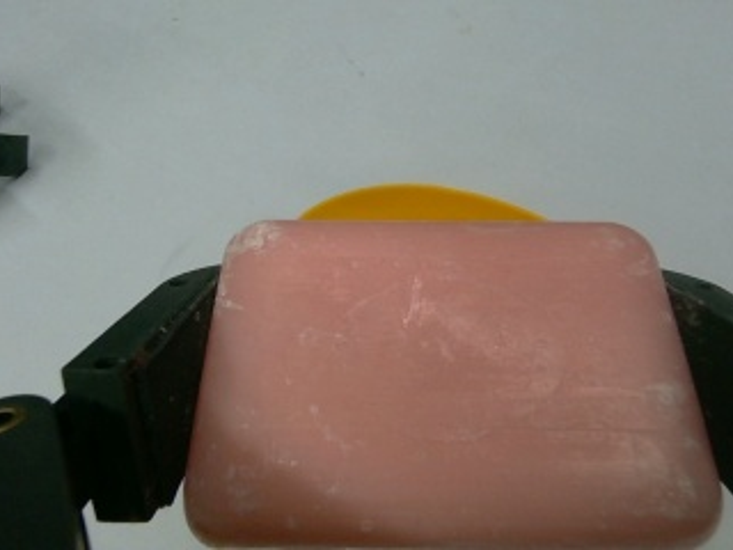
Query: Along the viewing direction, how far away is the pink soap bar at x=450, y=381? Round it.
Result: about 3 inches
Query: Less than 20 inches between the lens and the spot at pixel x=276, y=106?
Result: yes
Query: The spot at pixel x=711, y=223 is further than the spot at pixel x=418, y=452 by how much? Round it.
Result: about 6 inches
